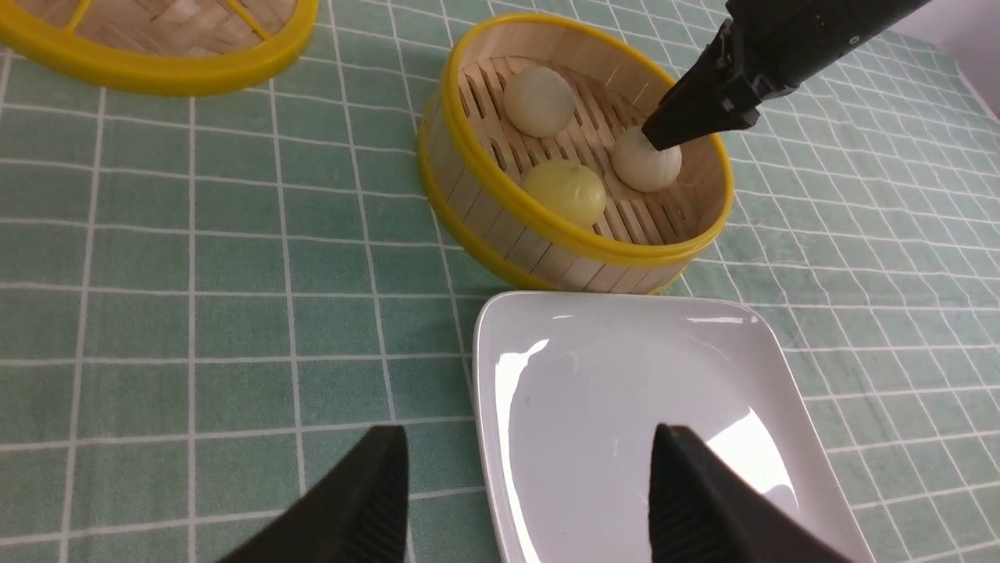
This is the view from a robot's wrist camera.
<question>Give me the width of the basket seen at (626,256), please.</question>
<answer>It's about 20.6 centimeters across.</answer>
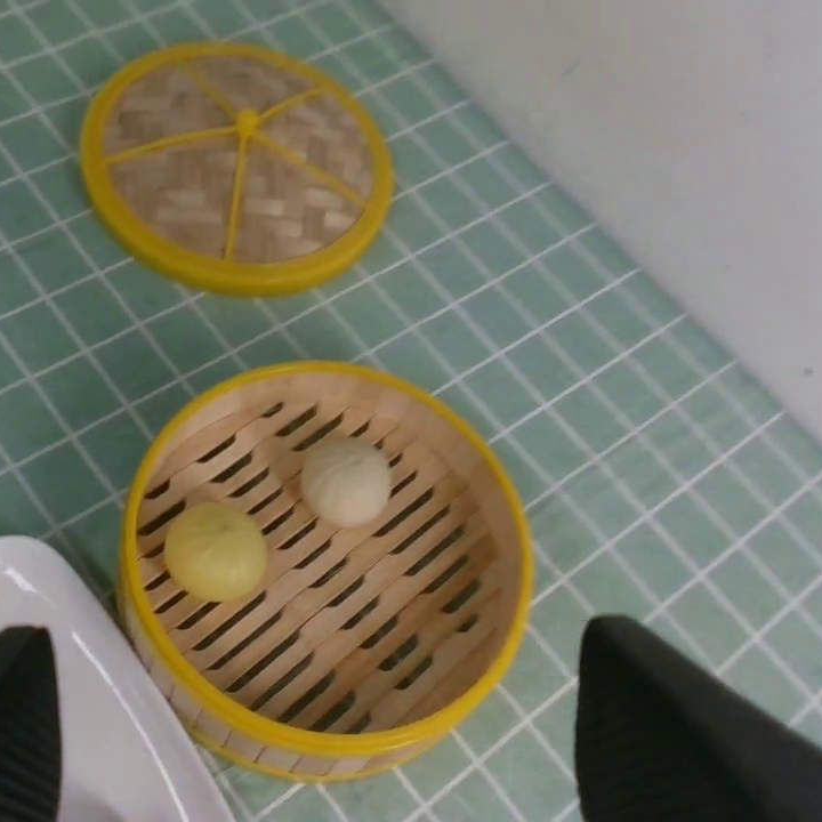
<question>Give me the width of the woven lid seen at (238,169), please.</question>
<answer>It's about 22.1 centimeters across.</answer>
